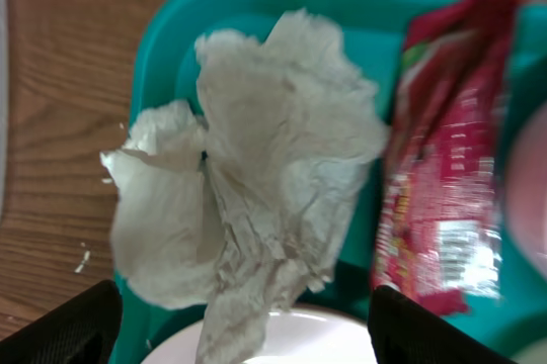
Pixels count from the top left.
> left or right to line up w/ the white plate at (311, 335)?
Right
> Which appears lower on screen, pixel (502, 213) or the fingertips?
The fingertips
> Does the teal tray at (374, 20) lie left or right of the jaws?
Right
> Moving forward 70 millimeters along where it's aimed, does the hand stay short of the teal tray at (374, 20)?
Yep
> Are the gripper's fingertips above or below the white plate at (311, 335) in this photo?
Above
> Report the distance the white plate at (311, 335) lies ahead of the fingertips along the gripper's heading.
0.040 meters
